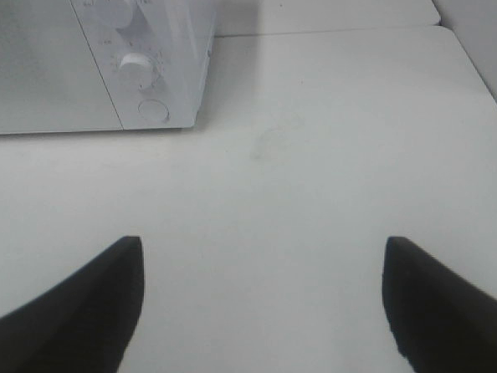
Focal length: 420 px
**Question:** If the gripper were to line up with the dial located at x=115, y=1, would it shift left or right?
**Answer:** left

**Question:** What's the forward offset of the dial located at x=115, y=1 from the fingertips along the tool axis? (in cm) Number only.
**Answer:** 32.6

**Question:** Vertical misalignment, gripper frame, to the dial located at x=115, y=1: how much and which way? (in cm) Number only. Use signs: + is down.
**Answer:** -6.7

